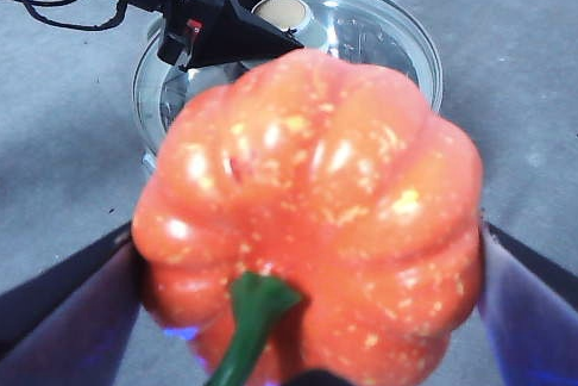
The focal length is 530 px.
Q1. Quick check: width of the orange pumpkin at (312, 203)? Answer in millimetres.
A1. 68 millimetres

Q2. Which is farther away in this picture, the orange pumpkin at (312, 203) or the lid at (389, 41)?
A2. The lid

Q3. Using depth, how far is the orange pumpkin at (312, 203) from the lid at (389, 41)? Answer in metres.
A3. 0.389 metres

